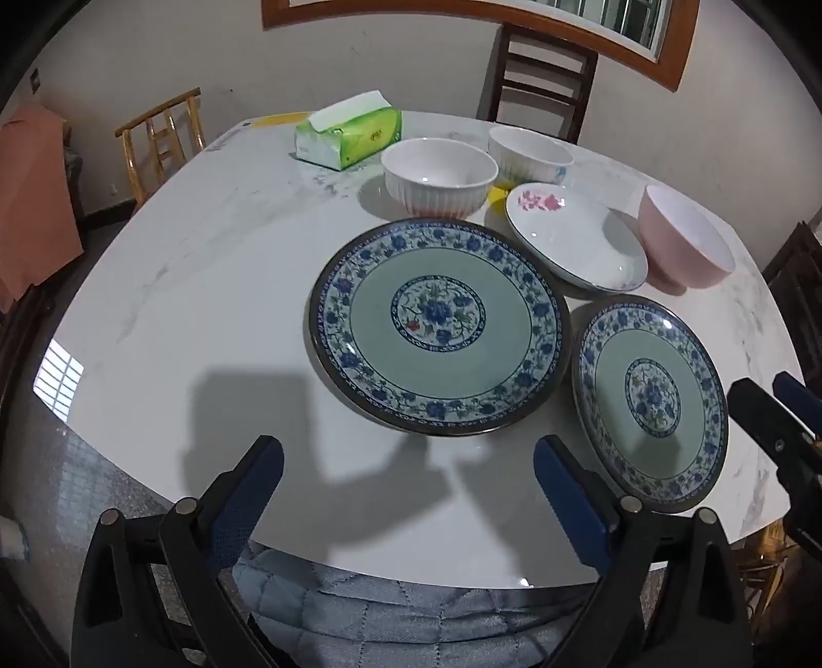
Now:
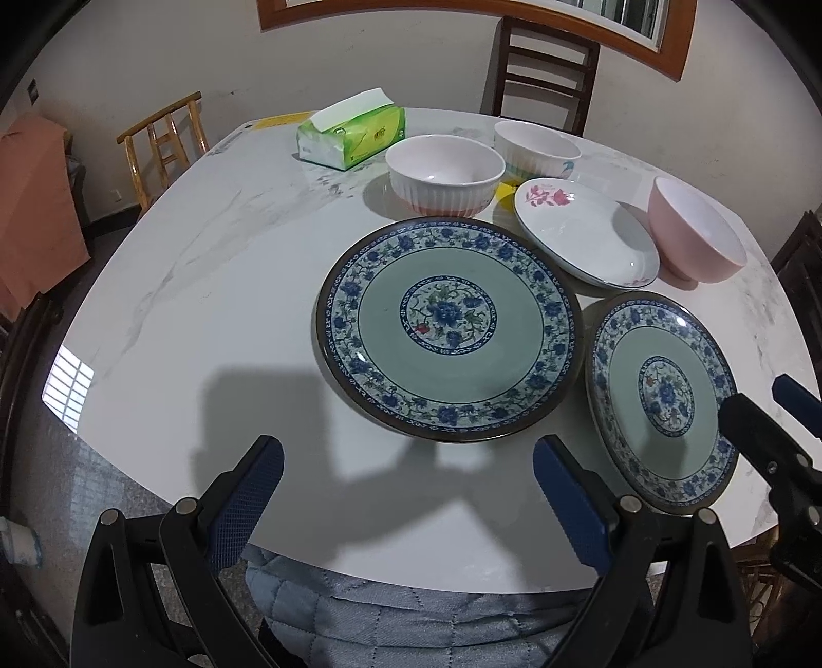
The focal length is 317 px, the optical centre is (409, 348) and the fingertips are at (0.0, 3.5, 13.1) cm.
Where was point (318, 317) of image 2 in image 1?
[310, 312]
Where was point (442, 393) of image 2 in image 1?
[431, 388]
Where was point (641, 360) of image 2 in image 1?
[628, 361]
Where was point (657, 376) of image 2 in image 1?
[644, 377]
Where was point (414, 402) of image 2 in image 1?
[403, 396]
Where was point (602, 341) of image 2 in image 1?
[589, 342]
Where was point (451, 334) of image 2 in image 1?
[440, 331]
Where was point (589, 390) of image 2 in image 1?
[575, 389]
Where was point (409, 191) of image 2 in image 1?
[403, 193]
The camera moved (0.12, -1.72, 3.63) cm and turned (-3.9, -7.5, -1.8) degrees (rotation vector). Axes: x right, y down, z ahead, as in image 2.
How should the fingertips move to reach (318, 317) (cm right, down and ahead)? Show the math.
Same point in image 1: (310, 312)
Lens distortion: too large to triangulate
Depth ≈ 21.7 cm
Right of the camera ≈ -6.5 cm
Down from the camera ≈ -2.2 cm
From the fingertips = (right, down, depth) - fingertips = (-6.5, -2.2, 21.7) - (0.0, 3.5, 13.1) = (-6.5, -5.7, 8.6) cm
Is that point where the fingertips would close? no
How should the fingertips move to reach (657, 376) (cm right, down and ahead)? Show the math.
Same point in image 1: (644, 377)
Lens distortion: too large to triangulate
Depth ≈ 20.8 cm
Right of the camera ≈ 21.2 cm
Down from the camera ≈ 2.4 cm
From the fingertips = (right, down, depth) - fingertips = (21.2, 2.4, 20.8) - (0.0, 3.5, 13.1) = (21.2, -1.1, 7.7) cm
Is that point where the fingertips would close? no
